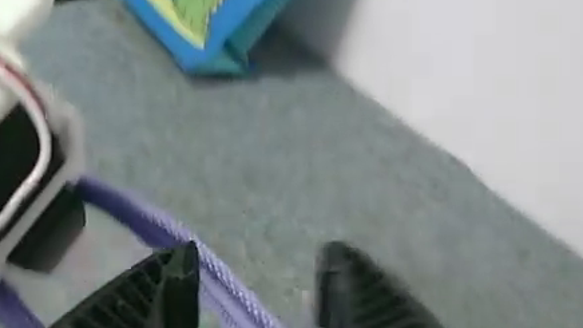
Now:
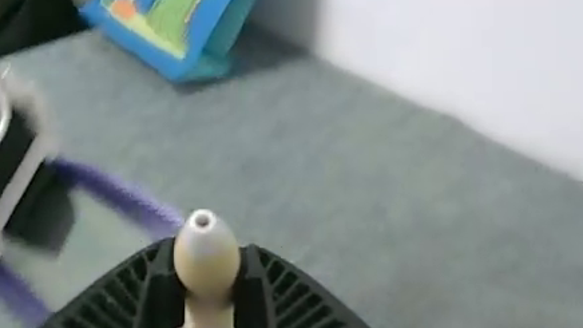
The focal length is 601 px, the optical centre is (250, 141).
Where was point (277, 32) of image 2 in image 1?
[300, 38]
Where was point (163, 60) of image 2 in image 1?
[180, 46]
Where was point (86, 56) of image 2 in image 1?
[101, 23]
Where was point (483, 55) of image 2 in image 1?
[505, 109]
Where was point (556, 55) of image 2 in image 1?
[580, 126]
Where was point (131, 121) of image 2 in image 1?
[138, 101]
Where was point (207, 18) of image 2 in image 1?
[235, 11]
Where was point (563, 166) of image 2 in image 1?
[562, 237]
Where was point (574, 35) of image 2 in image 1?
out of view
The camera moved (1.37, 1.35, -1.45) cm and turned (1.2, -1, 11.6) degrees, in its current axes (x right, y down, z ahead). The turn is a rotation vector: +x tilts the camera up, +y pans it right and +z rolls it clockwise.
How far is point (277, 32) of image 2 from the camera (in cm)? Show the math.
Same point in image 1: (300, 38)
Lens distortion: small
Without the rotation = (300, 38) rotated by (-1.2, 1, -11.6) degrees = (290, 42)
Disparity in x = 290 − 277 = 13 px
Pixels from centre = 290 − 250 = 40 px
Depth = (focal length × move right − pixels from centre × move ahead) / disparity = (601 × 1.37 − 40 × (-1.45)) / 13 = (823.37 − (-58)) / 13 = 881.37 / 13 = 67.8 cm
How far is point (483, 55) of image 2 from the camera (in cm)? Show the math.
Same point in image 1: (505, 109)
Lens distortion: small
Without the rotation = (505, 109) rotated by (-1.2, 1, -11.6) degrees = (506, 69)
Disparity in x = 506 − 483 = 23 px
Pixels from centre = 506 − 250 = 256 px
Depth = (focal length × move right − pixels from centre × move ahead) / disparity = (601 × 1.37 − 256 × (-1.45)) / 23 = (823.37 − (-371.2)) / 23 = 1194.57 / 23 = 51.9 cm
